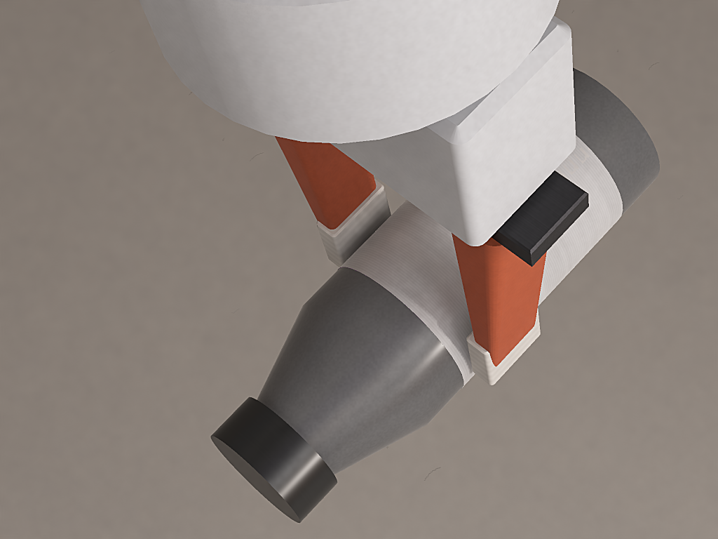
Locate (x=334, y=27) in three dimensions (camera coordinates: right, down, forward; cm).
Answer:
(-0.4, -3.6, 22.7)

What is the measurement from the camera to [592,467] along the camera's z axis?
2.671ft

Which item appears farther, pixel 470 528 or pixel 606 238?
pixel 606 238

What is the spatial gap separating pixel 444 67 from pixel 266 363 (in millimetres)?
641

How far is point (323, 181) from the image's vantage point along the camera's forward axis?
1.180 feet

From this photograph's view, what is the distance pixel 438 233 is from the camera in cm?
37.1

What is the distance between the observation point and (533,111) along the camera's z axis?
0.271 m

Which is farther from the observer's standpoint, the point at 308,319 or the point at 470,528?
the point at 470,528

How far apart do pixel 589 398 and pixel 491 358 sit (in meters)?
0.504

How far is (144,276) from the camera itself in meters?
0.931

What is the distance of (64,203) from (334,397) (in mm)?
654

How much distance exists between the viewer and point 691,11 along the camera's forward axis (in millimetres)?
1157

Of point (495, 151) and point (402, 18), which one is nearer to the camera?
point (402, 18)

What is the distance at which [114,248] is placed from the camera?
951 mm

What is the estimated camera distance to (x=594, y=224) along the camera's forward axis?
0.384m

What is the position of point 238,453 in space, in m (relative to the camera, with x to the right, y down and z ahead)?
(-0.028, 0.043, 0.359)

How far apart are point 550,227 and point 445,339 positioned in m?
0.080
